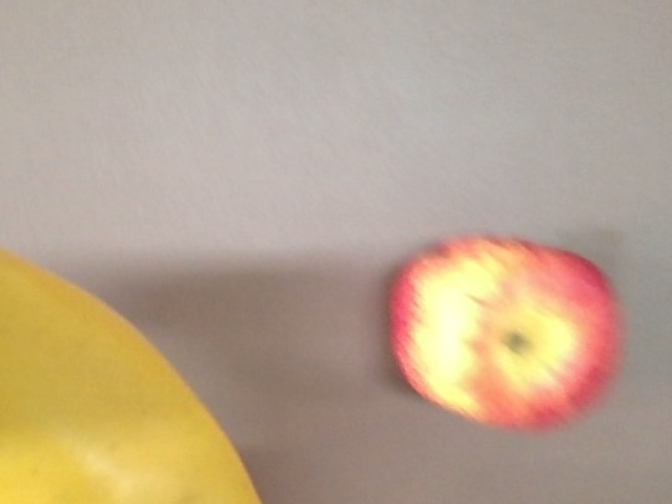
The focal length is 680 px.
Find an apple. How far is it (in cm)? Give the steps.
Position in the image: (506, 324)
Edge pixels: (498, 425), (512, 239)
Size in pixels = sqrt((512 - 498)^2 + (425 - 239)^2) = 187 px
Real size: about 6.1 cm
Depth = focal length * real size / size in pixels = 680 * 6.1 / 187 = 22.2 cm
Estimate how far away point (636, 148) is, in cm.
25.9
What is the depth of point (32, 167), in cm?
26.7
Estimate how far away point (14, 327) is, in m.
0.088
